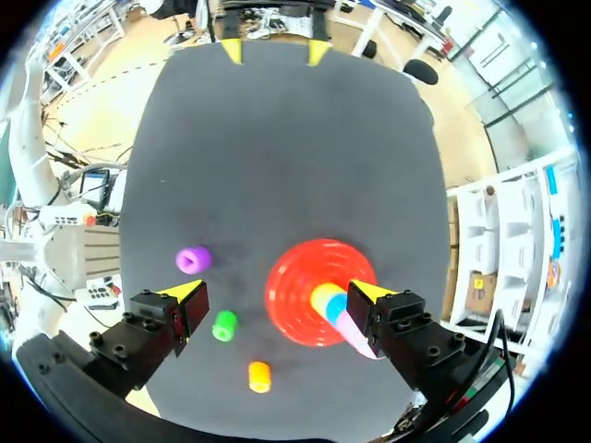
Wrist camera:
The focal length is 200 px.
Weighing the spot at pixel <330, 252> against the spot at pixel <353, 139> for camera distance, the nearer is the spot at pixel <330, 252>.
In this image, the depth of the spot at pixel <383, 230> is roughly 303 mm.
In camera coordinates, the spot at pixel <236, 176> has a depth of 289 mm.
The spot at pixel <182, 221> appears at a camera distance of 272 mm.
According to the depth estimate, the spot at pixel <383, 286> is 292 mm from the camera.
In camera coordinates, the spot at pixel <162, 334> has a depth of 54 mm.
